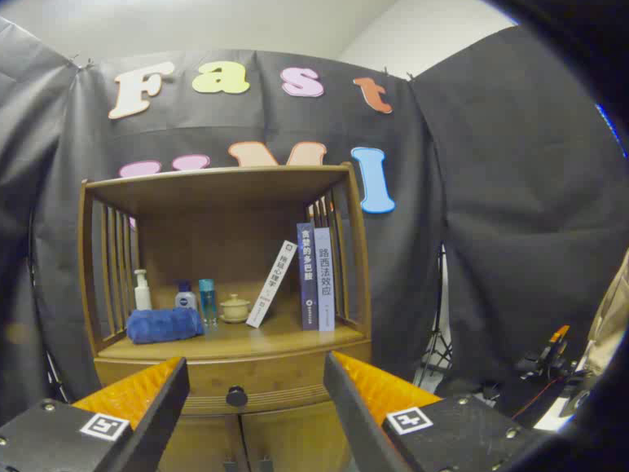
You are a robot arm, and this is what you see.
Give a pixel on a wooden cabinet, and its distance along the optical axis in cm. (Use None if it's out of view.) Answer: (226, 337), 53.1 cm
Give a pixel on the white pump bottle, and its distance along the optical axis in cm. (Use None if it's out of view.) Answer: (142, 290), 60.3 cm
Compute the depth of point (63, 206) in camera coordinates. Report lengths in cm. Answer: Roughly 61.6 cm from the viewpoint.
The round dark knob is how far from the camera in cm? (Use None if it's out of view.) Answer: Approximately 34.7 cm.
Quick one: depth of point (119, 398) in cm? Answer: It's 6.3 cm away.
